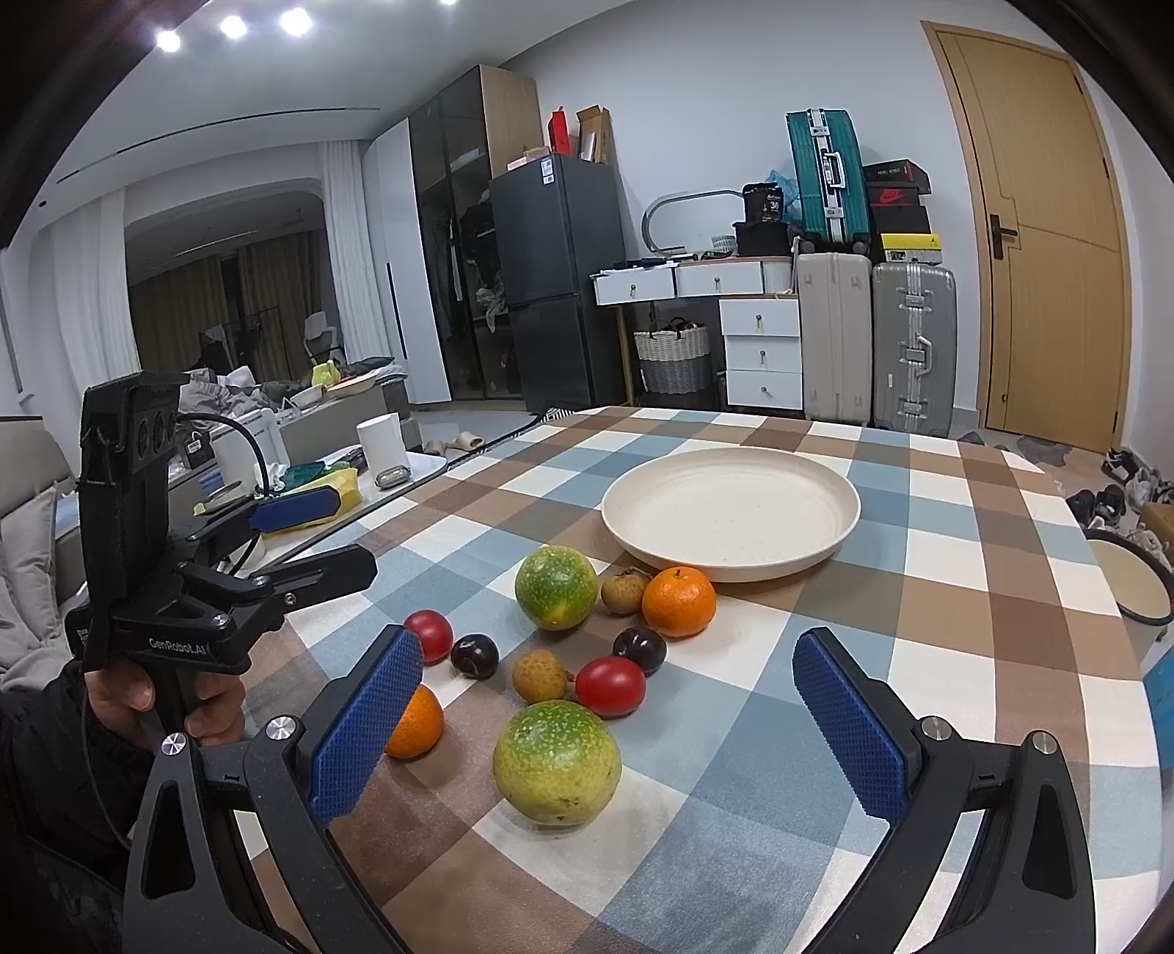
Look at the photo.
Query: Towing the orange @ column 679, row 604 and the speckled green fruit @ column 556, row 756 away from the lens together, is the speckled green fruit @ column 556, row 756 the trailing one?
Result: yes
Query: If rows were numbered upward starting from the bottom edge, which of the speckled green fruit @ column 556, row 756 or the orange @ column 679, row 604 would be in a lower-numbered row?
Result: the speckled green fruit
